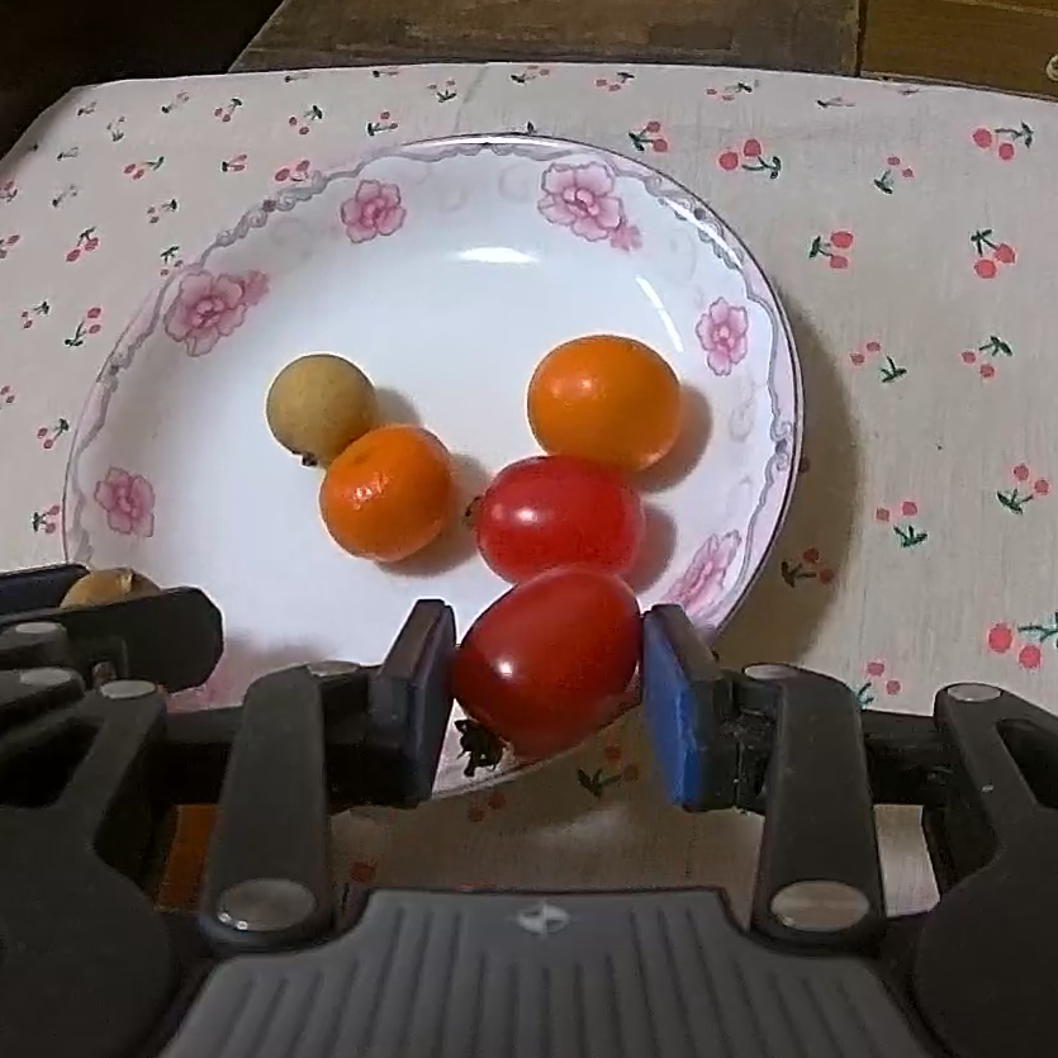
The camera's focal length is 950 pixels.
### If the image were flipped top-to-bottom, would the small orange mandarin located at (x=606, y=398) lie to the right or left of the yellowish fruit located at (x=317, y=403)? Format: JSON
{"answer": "right"}

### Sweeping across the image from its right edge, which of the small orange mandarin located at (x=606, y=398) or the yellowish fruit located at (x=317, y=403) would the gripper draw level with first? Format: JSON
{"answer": "the small orange mandarin"}

